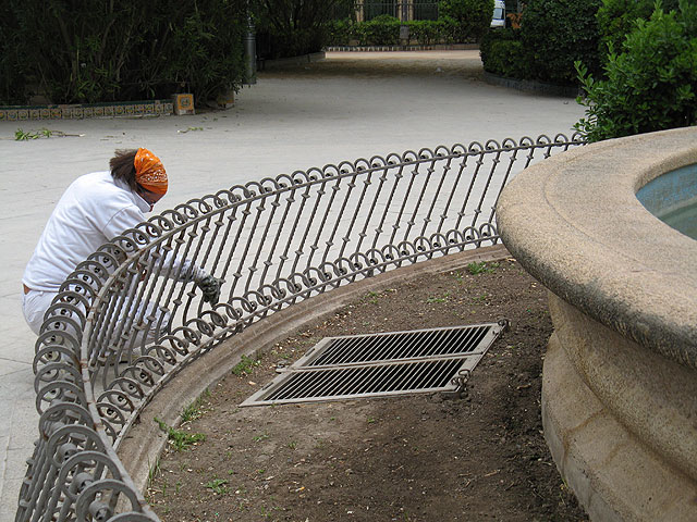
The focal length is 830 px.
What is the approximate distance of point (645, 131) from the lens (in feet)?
20.0

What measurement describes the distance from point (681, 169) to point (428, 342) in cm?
168

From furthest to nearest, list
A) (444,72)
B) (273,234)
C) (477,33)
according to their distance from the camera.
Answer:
(477,33) → (444,72) → (273,234)

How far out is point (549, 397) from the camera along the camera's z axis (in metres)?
3.30

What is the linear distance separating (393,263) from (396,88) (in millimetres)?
16203

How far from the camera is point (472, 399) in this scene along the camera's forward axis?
3967mm

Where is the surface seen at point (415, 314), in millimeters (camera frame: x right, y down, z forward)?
(432, 347, 5328)

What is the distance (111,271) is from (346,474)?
1.73 metres

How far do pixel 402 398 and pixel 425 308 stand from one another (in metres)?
1.41

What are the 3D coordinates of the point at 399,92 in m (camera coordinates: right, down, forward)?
(1.28, -4.25, 20.86)

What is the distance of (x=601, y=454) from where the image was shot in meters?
2.78

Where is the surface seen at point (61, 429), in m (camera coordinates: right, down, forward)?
(-0.74, 0.43, 2.13)

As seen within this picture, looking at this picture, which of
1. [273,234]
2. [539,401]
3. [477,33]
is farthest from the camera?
[477,33]

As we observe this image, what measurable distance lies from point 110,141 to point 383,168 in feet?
28.7

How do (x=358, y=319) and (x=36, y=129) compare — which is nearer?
(x=358, y=319)

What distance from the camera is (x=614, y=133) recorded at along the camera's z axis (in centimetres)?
613

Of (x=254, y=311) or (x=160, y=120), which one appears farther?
(x=160, y=120)

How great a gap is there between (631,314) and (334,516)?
1520 mm

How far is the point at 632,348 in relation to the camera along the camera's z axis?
2.42m

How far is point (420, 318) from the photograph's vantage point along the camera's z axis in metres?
5.27

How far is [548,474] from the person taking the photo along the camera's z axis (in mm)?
3254

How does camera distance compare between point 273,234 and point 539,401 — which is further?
point 273,234

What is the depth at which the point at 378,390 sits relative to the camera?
4238 mm
